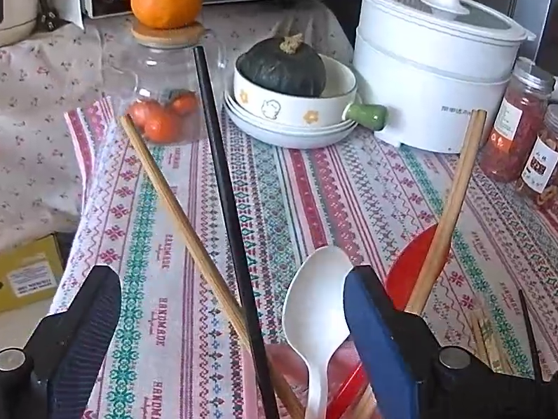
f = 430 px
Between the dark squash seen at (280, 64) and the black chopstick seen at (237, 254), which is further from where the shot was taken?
The dark squash
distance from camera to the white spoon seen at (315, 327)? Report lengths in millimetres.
Approximately 183 mm
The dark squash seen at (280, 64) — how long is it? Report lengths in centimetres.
Approximately 10.7 cm
